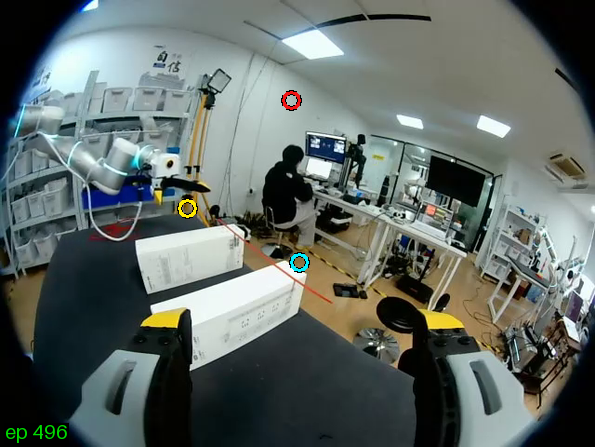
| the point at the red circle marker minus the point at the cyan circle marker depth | 0.77 m |
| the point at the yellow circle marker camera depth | 1.80 m |
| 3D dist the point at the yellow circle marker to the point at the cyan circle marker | 1.34 m |
